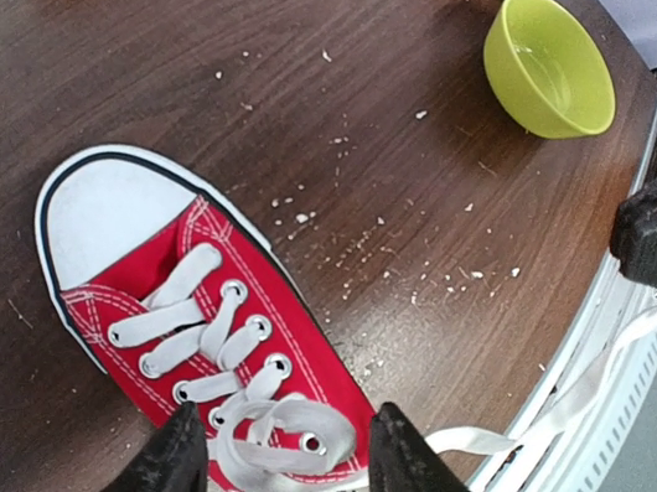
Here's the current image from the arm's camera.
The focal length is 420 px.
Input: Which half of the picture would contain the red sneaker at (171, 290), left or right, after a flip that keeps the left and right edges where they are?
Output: left
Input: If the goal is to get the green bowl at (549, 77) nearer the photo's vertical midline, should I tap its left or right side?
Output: right
